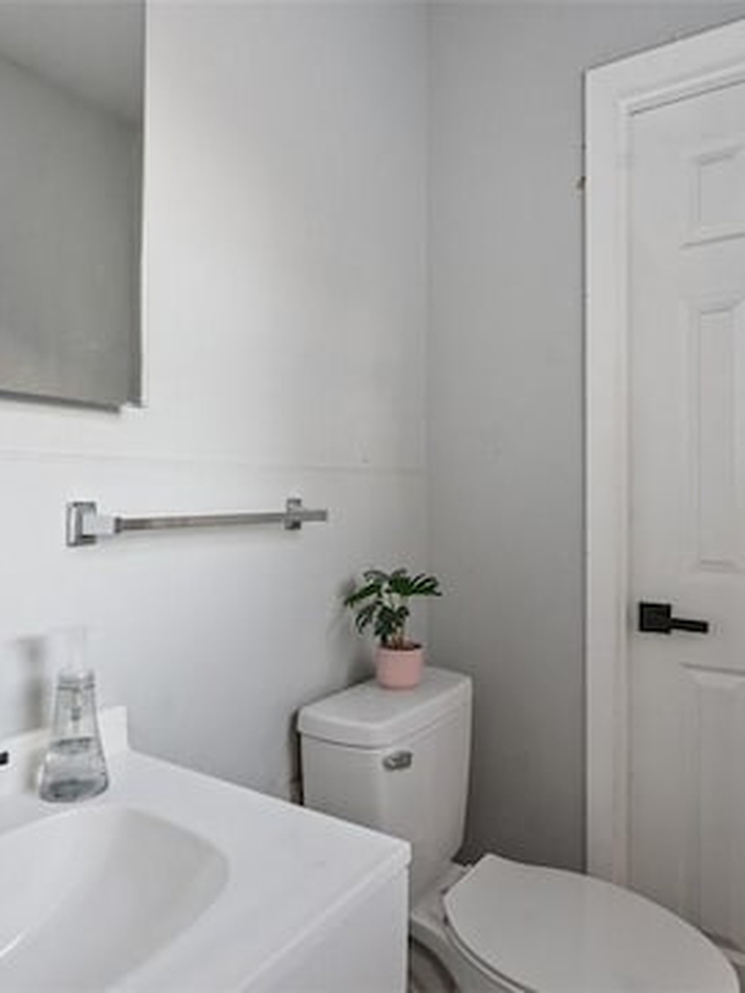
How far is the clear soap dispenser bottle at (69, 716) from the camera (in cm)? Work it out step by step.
Endpoints: (73, 630), (72, 802)
Real span ≈ 20.6 cm
Apparent span = √((73 − 72)² + (802 − 630)²) = 172 px
Focal length ≈ 770 px
Distance = focal length × real span ÷ apparent span = 770 × 20.6 ÷ 172 = 92.2 cm
